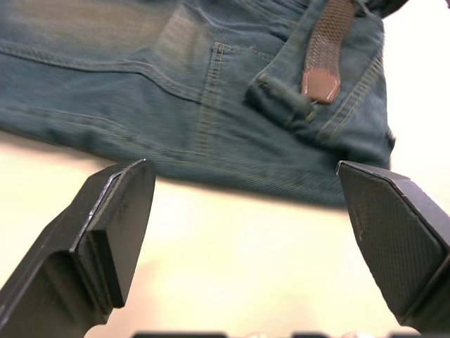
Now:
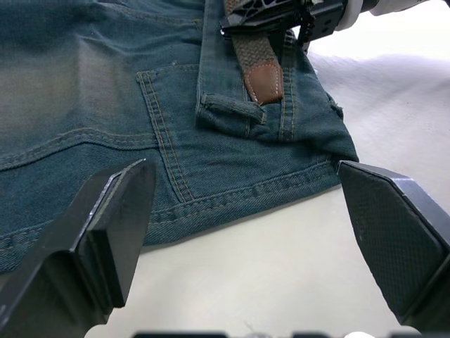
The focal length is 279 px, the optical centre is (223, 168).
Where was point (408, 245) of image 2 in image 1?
on the gripper
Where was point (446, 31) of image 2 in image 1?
out of view
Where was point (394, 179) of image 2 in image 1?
on the gripper
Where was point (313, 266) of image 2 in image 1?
hidden
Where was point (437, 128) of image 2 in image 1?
out of view
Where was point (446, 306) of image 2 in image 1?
on the gripper
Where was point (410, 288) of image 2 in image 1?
on the gripper
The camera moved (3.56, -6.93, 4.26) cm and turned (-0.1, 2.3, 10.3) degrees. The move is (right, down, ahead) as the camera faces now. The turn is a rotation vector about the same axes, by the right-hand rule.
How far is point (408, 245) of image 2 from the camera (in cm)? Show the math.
Match in image 1: it moves with the camera, so can't triangulate
Depth ~ 6.5 cm
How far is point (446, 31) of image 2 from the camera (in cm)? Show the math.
Match in image 1: out of view, so can't triangulate
Depth ~ 38.7 cm
